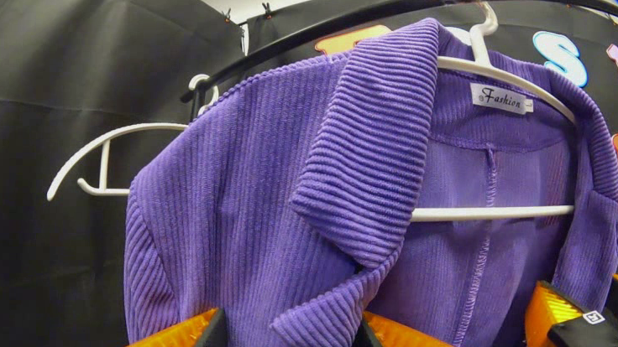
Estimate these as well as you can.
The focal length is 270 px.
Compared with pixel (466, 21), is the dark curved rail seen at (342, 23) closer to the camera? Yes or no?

Yes

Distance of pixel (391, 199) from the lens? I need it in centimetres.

9.4 cm

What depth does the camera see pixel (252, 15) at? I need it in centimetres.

94.7 cm

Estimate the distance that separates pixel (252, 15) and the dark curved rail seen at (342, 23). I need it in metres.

1.014 m

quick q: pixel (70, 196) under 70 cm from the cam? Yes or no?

Yes

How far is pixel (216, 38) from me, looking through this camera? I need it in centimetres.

80.3 cm

